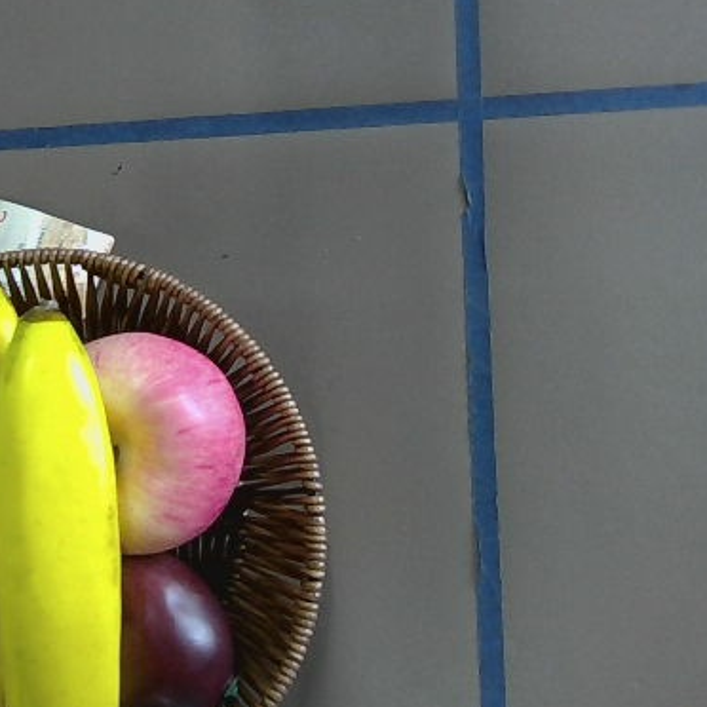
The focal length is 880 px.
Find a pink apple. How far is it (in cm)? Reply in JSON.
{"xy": [170, 401], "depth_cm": 30.9}
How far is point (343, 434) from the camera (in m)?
0.38
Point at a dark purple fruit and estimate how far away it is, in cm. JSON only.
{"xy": [177, 652], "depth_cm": 32.2}
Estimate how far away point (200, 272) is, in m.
0.40
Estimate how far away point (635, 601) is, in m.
0.36
